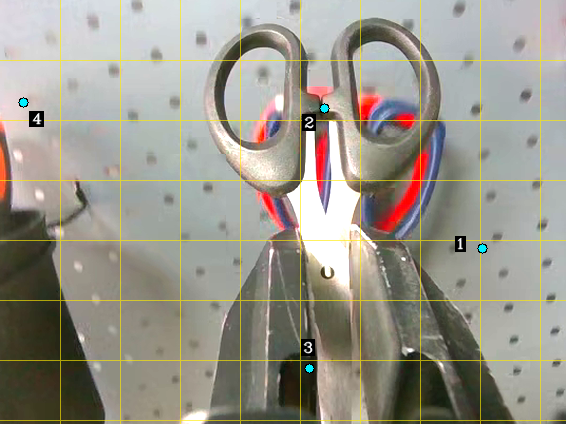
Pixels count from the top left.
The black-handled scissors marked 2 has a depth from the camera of 10 cm.
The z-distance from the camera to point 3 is 6 cm.
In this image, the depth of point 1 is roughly 26 cm.
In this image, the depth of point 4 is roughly 25 cm.
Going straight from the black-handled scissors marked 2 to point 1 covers 20 cm.
